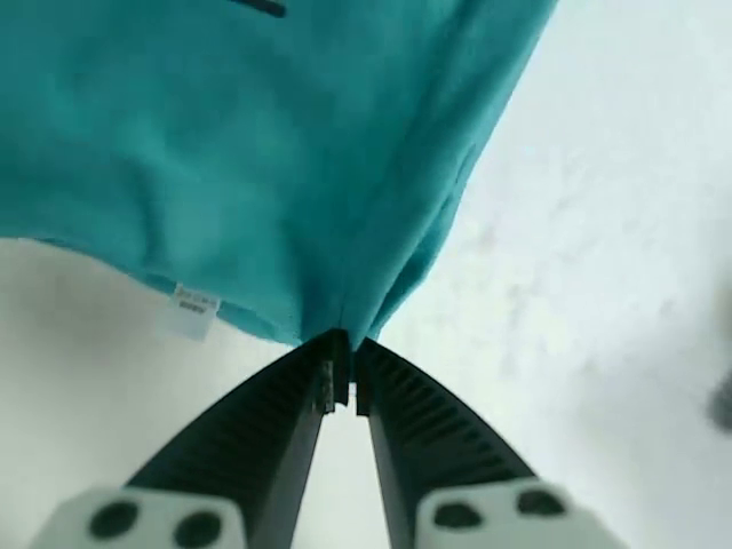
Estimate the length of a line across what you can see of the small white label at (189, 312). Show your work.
Physical size ≈ 1.6 cm
Opposite edges: (168, 304), (212, 321)
Size in pixels = sqrt((212 - 168)^2 + (321 - 304)^2) = 47 px
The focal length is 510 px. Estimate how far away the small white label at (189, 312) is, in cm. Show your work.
Distance from the camera = focal length * physical size / size in pixels = 510 * 1.6 / 47 = 17.4 cm
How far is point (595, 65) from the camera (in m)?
0.154
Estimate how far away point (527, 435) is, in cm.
20.6
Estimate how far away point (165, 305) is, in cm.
18.7
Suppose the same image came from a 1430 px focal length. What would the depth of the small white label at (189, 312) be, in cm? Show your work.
Distance from the camera = focal length * physical size / size in pixels = 1430 * 1.6 / 47 = 48.7 cm
